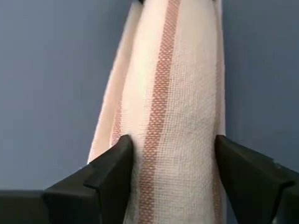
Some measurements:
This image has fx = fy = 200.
Say whether the towel near (171, 93) is less than 1.7 cm from the pincer tips.
Options: Yes | No
No
